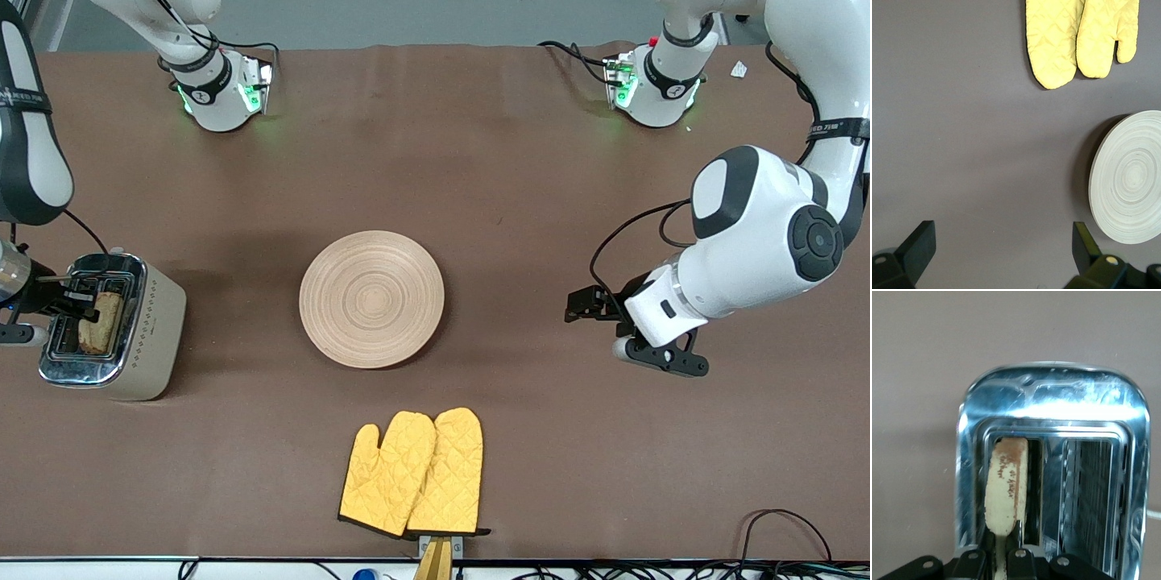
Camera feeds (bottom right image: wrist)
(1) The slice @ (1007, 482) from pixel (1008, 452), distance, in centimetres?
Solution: 1.9 cm
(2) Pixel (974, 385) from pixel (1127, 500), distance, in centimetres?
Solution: 14.7 cm
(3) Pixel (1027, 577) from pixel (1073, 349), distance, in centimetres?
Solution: 32.4 cm
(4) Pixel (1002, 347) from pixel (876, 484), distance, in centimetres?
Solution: 27.9 cm
